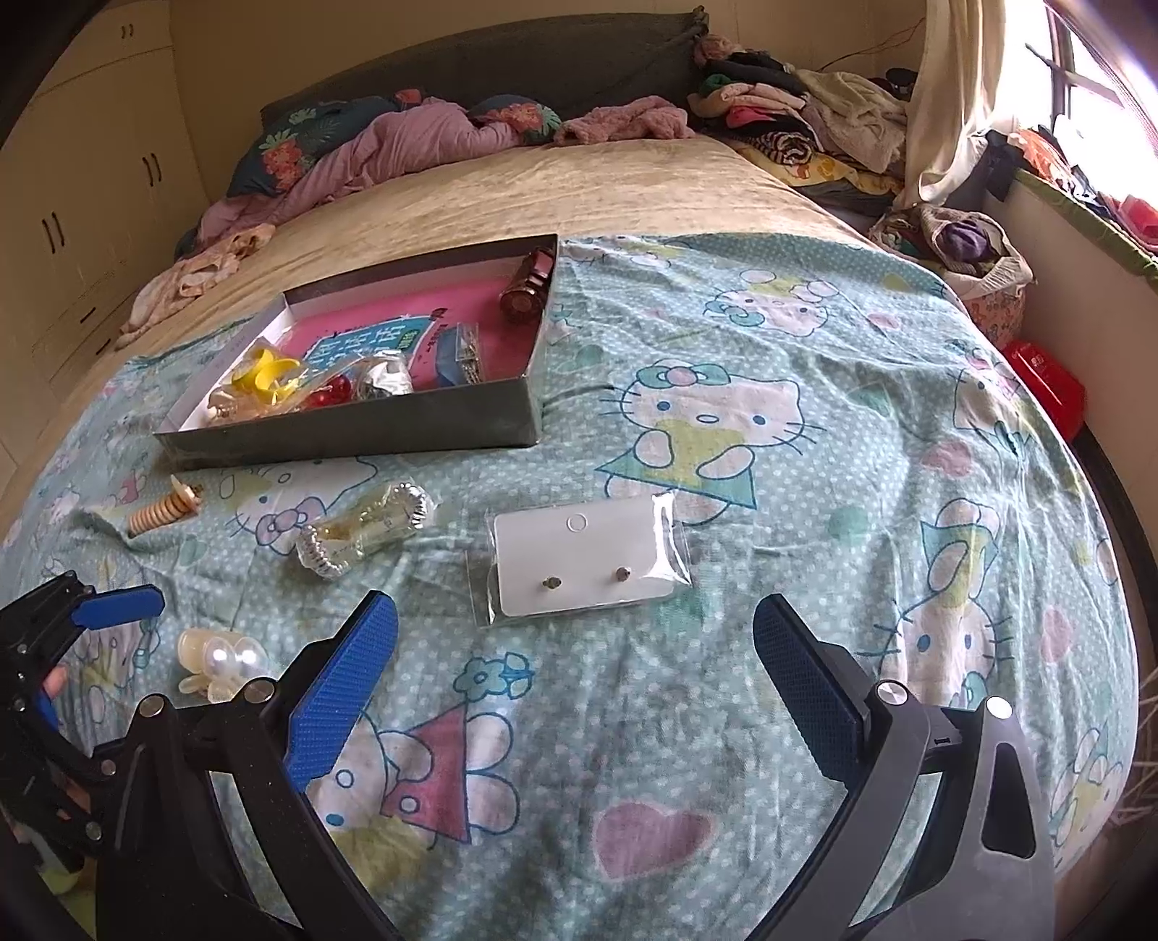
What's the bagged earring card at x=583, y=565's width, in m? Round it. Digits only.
0.04
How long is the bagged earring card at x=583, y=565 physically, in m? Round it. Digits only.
0.07
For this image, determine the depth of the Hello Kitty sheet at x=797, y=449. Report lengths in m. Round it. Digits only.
0.19
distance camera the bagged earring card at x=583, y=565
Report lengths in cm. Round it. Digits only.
16
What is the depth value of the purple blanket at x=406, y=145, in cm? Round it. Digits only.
106
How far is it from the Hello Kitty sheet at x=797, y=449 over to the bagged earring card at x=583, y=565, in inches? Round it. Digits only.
5
